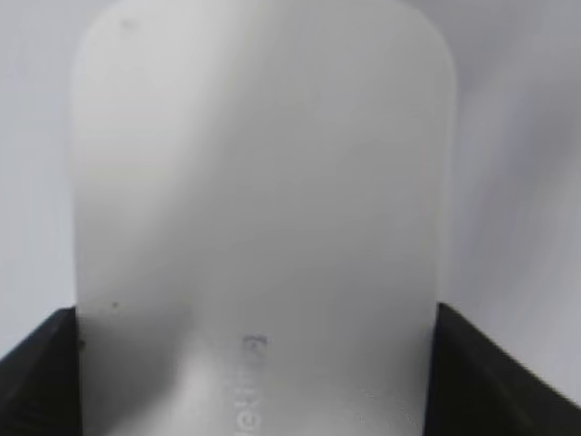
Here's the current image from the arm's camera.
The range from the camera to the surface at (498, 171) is 198 mm.
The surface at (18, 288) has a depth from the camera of 194 mm.
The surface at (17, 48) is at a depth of 177 mm.
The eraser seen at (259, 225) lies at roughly 107 mm from the camera.
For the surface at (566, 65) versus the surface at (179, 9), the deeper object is the surface at (566, 65).
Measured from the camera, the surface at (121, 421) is 112 mm away.
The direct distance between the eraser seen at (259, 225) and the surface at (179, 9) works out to 37 mm.
